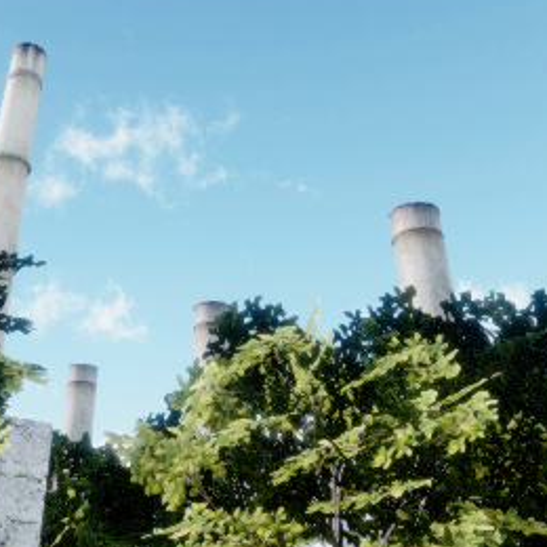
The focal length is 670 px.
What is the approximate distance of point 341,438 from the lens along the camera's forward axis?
381 inches

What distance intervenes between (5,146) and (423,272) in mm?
48312

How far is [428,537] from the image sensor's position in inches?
413

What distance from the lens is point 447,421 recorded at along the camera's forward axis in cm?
1060

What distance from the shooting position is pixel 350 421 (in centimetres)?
1042

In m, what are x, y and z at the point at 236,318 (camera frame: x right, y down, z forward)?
(-0.69, 0.72, 11.39)

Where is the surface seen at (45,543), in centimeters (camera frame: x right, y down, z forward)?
(-976, 1122, 2861)

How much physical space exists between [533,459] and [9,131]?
33357 millimetres

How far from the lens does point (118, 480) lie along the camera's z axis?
24.0m

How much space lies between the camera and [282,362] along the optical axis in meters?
11.3

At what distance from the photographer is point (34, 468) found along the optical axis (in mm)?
19645

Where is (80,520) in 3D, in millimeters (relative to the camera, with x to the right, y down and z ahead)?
(-8713, 10813, 30242)

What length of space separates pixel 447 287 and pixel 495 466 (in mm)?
63474

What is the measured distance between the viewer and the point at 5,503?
18.7 m

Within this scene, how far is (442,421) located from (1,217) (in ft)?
94.8

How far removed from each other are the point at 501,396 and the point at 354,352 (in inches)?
92.0

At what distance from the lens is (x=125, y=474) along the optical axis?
2410cm
